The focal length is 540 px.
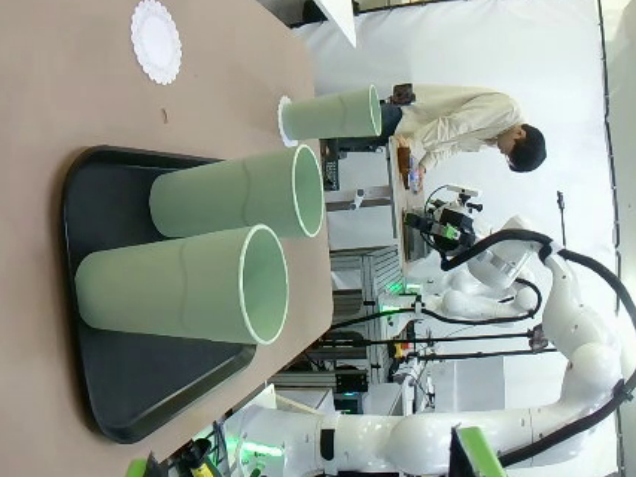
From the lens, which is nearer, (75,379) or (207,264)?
(207,264)

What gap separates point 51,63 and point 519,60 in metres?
3.22

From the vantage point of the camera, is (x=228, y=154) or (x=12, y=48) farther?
(x=228, y=154)

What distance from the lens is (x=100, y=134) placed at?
455mm

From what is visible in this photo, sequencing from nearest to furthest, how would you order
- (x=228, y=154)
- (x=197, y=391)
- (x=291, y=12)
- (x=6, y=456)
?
(x=6, y=456) < (x=197, y=391) < (x=228, y=154) < (x=291, y=12)

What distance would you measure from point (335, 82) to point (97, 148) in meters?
3.07

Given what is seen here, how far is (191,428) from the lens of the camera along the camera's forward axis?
0.58 m

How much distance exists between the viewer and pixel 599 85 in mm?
3007

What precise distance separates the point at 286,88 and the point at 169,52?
17.78 inches

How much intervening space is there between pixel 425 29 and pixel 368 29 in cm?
35.9

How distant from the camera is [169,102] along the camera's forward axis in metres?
0.59

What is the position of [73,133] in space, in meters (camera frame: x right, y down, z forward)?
(-0.205, -0.089, 0.418)

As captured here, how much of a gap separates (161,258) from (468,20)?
10.689 feet

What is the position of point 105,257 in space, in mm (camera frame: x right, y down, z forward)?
(-168, 14, 405)

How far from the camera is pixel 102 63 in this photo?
18.06 inches

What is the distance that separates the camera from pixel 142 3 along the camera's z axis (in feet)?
1.71

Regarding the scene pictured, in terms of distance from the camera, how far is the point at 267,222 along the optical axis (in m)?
0.49

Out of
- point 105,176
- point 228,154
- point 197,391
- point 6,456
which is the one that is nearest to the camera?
point 6,456

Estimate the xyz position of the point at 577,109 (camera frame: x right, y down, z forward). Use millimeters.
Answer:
(1616, -810, 3050)

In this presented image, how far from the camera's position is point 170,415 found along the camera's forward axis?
0.52m

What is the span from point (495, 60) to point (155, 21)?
9.833 ft

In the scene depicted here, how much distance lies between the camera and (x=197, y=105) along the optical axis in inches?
25.88
